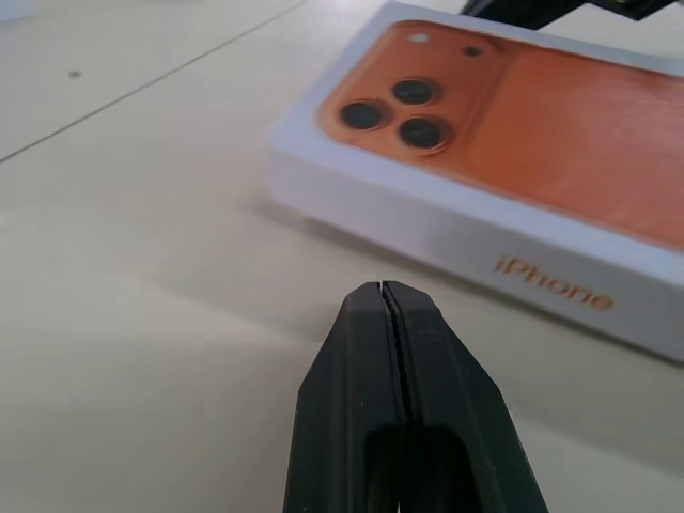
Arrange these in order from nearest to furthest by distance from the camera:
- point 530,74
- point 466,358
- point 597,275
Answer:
point 466,358, point 597,275, point 530,74

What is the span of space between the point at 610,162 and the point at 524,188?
0.03 m

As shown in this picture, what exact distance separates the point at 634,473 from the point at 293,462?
0.258 ft

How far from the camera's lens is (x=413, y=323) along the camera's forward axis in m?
0.07

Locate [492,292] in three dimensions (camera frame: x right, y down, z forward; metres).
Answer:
(0.043, 0.009, 0.120)

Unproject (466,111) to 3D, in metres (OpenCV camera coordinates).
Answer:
(0.038, -0.045, 0.129)

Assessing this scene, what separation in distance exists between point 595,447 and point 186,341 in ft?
0.33

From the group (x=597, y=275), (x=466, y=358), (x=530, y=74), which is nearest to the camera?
(x=466, y=358)

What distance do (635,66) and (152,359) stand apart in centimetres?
18.0

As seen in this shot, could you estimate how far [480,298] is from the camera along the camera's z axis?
0.387 feet

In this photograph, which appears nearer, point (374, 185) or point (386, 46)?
point (374, 185)

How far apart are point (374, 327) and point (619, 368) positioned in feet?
0.24

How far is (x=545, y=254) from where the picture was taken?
0.10m

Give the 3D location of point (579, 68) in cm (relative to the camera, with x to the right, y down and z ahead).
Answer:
(8.2, -6.6, 14.4)

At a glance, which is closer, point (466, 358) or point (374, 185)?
point (466, 358)

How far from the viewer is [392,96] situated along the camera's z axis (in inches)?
5.26

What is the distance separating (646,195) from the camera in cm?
10.7

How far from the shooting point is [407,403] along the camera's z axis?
0.198ft

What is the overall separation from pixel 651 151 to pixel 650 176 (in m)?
0.01

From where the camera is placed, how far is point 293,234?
5.49 inches

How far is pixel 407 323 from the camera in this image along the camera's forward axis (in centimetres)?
7.1

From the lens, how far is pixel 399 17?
0.17m

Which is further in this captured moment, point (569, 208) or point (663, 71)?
point (663, 71)
